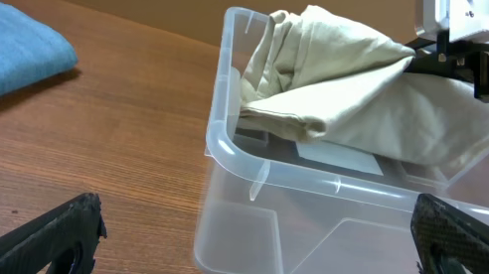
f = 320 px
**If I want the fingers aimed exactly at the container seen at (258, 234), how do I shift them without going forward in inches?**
right 0.0 inches, down 4.1 inches

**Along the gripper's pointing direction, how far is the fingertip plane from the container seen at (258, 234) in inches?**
3.1 inches

